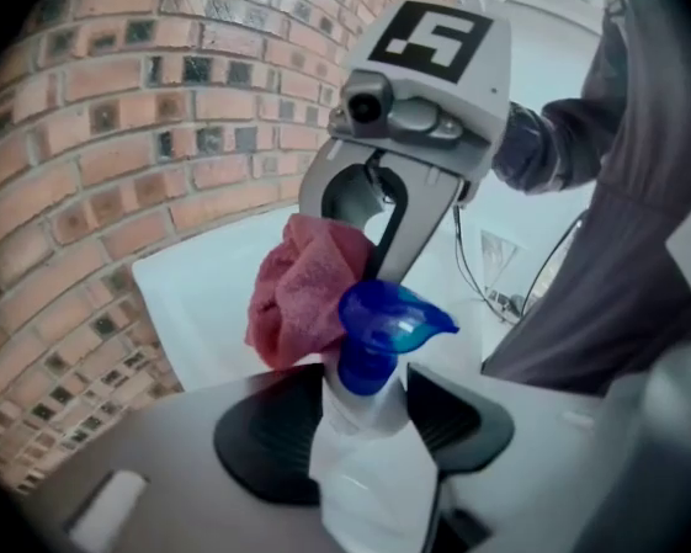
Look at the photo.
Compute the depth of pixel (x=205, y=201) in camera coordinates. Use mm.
About 295 mm.

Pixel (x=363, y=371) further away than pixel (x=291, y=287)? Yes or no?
no

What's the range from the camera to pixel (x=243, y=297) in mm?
Looks like 268 mm.

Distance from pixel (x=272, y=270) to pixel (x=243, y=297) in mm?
About 204 mm apart.

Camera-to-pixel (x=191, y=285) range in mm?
Looks like 252 mm.

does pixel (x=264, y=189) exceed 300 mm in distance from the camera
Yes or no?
yes

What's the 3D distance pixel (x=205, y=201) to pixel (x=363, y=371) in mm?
That's roughly 395 mm.

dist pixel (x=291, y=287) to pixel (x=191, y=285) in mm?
~269 mm

